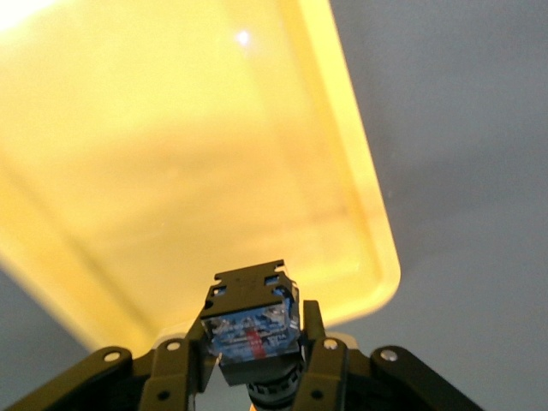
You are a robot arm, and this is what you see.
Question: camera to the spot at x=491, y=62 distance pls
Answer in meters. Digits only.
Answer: 0.218

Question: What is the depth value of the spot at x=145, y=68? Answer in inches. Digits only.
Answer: 8.1

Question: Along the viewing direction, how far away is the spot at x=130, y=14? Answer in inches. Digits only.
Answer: 7.5

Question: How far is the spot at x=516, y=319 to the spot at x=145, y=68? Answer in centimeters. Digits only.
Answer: 40.7

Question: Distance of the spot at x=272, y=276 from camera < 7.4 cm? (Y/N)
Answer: N

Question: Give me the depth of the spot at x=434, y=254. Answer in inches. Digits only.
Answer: 11.5

